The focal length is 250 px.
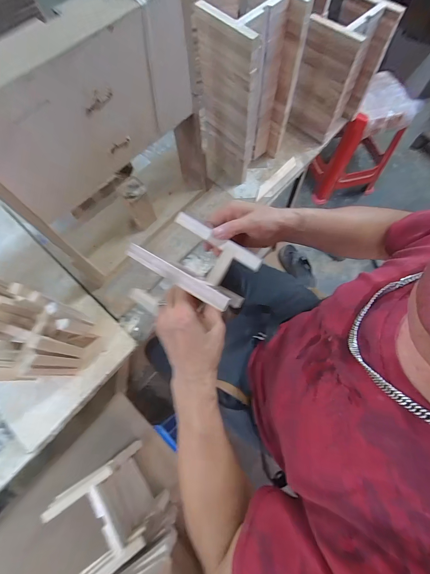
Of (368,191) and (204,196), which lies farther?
(368,191)

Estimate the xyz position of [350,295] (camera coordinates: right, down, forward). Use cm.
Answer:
(15.9, 1.0, 29.8)

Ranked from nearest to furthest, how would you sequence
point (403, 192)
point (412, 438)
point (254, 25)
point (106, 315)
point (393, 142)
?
point (412, 438) < point (254, 25) < point (106, 315) < point (393, 142) < point (403, 192)

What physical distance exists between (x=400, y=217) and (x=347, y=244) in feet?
0.311

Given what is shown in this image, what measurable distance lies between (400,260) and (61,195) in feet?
1.605

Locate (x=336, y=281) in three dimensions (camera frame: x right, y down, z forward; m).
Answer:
(0.588, -0.025, 1.236)

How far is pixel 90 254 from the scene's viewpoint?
0.641 meters

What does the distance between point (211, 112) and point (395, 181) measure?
1.279 meters

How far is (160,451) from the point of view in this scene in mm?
706

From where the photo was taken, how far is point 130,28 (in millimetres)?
326

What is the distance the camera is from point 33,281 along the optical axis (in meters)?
0.662

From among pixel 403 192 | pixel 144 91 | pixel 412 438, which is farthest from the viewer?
pixel 403 192

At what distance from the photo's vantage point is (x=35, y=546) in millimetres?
665

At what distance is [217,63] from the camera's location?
1.672 feet

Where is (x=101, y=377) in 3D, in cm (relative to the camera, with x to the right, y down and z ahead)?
(-25.2, 20.1, 56.4)

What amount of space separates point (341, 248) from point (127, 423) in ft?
2.295

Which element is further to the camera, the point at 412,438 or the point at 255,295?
the point at 255,295

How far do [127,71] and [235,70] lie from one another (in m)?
0.236

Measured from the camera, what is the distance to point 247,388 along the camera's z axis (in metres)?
0.555

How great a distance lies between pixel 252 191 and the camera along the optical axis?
0.734 meters

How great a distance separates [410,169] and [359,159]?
0.896 feet

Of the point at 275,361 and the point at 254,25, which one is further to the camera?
the point at 254,25

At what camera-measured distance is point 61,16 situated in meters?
0.324
